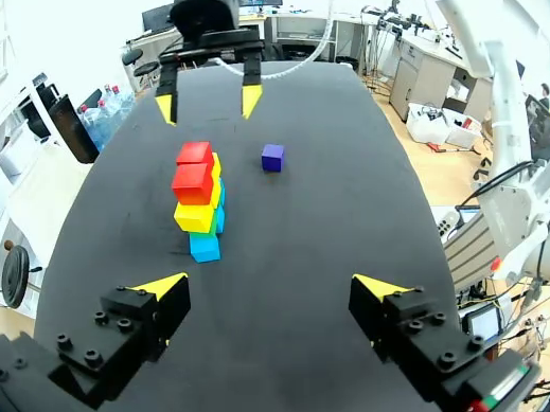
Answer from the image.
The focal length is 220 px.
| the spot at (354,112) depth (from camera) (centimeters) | 45.8 |
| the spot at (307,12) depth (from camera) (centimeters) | 179.9 |
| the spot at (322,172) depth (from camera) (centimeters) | 35.4 |
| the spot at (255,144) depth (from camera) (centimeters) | 39.5 |
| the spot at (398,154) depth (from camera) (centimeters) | 37.8 |
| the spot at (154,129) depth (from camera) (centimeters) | 44.6 |
